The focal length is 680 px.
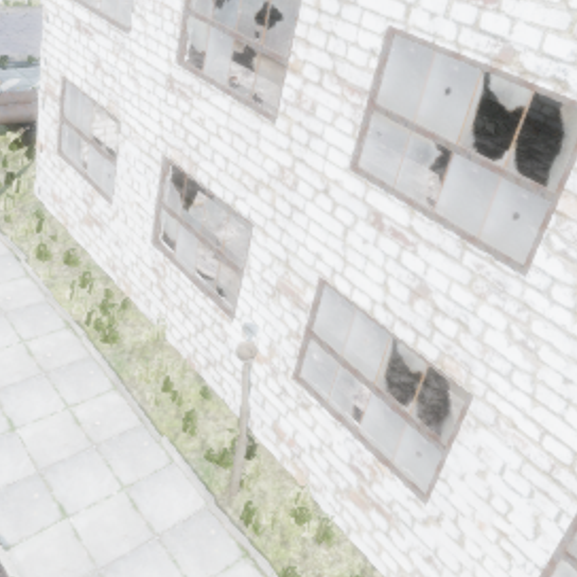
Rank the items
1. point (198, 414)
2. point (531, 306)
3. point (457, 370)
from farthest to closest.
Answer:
point (198, 414) > point (457, 370) > point (531, 306)

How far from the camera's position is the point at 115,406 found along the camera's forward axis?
13.0 m

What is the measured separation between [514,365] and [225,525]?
17.9 ft

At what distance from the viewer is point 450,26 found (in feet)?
25.6

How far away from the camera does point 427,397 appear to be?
14.4 m

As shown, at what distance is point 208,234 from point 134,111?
491cm

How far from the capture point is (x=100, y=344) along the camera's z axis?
14.2 m

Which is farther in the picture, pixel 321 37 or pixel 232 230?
pixel 232 230

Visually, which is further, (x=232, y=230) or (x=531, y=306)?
(x=232, y=230)

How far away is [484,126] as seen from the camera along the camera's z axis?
15.6 metres

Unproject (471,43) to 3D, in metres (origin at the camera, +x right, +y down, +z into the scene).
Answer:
(2.15, -2.89, 7.69)

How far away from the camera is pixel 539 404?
8.51 metres

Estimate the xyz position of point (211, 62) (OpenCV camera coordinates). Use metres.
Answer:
(-1.90, -5.55, 15.87)

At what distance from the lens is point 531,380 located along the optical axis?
850 cm

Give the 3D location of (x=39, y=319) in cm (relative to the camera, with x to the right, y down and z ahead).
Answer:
(-526, 58, 1435)

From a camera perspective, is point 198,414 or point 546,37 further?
point 198,414

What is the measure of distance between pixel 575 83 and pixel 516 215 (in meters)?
5.31

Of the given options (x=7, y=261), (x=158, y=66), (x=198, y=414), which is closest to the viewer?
(x=158, y=66)

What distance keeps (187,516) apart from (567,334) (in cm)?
666

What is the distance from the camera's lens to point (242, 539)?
11.3 meters

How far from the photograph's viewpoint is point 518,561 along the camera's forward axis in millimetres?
9442

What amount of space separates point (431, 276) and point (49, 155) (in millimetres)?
11642

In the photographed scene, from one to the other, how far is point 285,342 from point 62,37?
9048 mm
